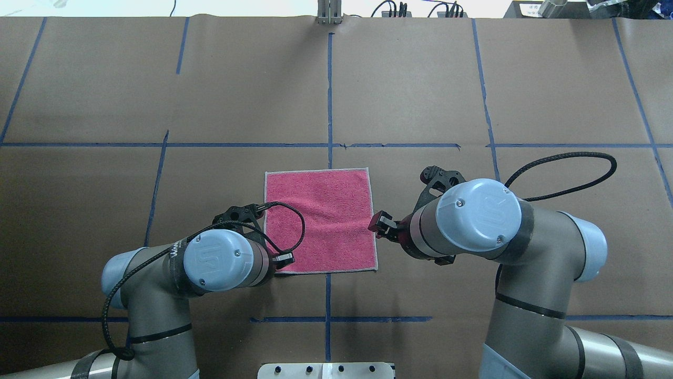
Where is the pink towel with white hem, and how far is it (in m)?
(321, 216), 0.829 m
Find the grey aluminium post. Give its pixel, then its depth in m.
(329, 11), 0.989 m
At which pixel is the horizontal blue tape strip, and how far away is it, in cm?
(2, 143), 89.0 cm
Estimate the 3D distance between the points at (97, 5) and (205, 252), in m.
1.170
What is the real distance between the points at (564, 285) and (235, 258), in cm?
37.7
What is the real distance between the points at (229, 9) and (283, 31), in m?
0.298
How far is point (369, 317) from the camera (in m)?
0.759
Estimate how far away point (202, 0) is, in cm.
119.4
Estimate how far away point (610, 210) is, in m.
0.845
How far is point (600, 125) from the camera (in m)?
0.928
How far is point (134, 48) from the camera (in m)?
0.993
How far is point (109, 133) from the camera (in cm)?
90.0
